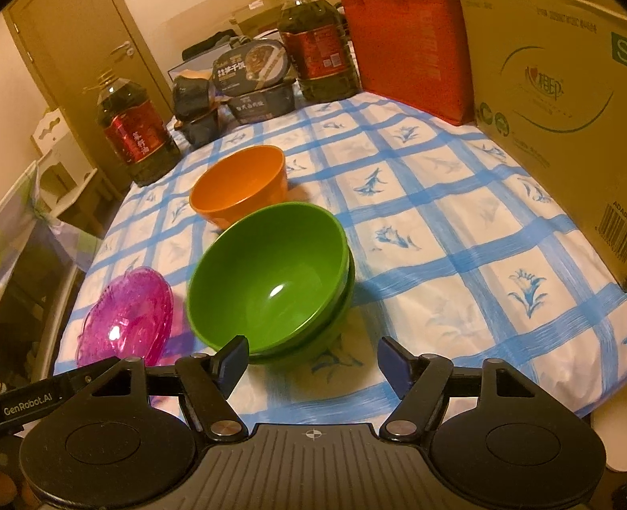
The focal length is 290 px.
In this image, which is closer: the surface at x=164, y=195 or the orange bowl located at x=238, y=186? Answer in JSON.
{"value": "orange bowl located at x=238, y=186"}
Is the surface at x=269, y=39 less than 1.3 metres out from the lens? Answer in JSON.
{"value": true}
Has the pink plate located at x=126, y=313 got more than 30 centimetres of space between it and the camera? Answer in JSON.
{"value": true}
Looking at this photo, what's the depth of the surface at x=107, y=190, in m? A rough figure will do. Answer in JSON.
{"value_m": 1.60}
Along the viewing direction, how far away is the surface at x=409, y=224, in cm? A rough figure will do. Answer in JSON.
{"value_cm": 36}
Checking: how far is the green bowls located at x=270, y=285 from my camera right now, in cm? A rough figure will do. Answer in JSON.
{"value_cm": 32}
